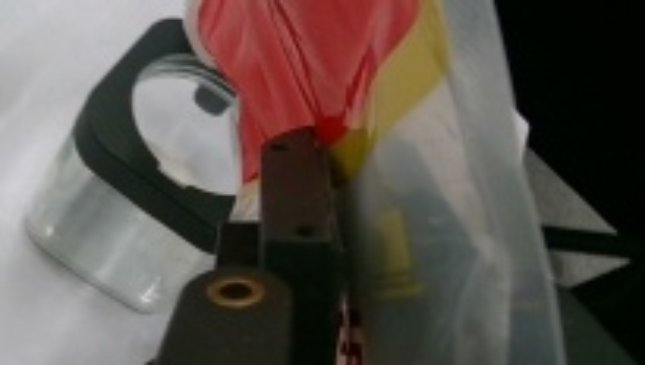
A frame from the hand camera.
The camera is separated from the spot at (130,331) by 266 millimeters.
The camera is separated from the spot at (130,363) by 260 millimeters.
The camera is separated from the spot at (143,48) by 230 millimeters.
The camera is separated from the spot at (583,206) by 1618 millimeters.
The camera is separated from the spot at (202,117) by 338 millimeters.
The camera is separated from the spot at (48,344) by 245 millimeters.
